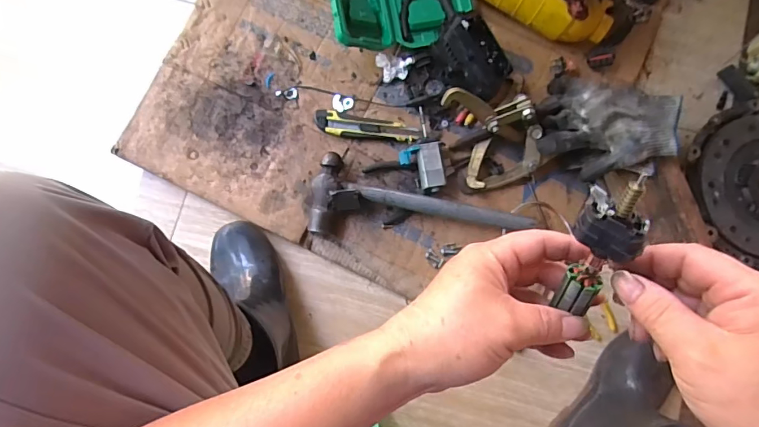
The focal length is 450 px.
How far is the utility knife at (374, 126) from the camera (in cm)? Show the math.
Edges: (314, 119), (421, 139)
Real size across the line of sight ~ 16.7 cm
Apparent size = sqrt((421 - 314)**2 + (139 - 119)**2) = 109 px
Depth = focal length * real size / apparent size = 450 * 16.7 / 109 = 68.9 cm
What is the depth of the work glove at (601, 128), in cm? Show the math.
Edges: (537, 110), (681, 110)
Real size across the line of sight ~ 20.8 cm
Apparent size = 681 - 537 = 144 px
Depth = focal length * real size / apparent size = 450 * 20.8 / 144 = 65.0 cm
